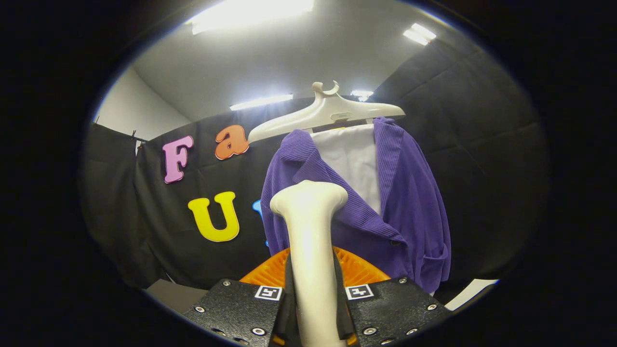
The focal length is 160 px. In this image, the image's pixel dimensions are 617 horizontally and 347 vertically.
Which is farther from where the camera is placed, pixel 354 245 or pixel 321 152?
pixel 321 152

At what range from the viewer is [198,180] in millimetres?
751

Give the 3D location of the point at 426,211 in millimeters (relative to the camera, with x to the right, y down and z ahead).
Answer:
(226, 72, 250)

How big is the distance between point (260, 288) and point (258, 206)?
2.614 feet

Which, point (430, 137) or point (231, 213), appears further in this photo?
point (231, 213)

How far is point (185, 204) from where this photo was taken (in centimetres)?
69.0

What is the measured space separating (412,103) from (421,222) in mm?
809

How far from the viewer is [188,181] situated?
2.374 feet

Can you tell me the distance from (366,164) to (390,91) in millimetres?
944

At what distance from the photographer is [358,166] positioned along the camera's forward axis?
273 mm

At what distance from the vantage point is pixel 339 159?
27.4 centimetres

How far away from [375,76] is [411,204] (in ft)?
10.293

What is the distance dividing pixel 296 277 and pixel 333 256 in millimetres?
37

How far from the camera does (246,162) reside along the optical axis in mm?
843

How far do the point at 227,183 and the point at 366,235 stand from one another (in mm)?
810

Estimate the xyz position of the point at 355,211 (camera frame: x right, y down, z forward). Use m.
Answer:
(0.063, 0.054, 0.225)

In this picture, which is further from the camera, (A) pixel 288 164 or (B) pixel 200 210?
(B) pixel 200 210

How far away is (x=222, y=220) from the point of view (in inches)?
29.67

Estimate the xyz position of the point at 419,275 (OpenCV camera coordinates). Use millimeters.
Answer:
(217, 224, 206)

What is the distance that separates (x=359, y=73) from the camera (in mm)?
2092

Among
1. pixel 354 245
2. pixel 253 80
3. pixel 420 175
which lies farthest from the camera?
pixel 253 80

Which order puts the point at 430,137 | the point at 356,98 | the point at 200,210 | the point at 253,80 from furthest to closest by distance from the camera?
the point at 253,80 > the point at 356,98 > the point at 200,210 > the point at 430,137

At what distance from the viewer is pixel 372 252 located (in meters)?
0.228
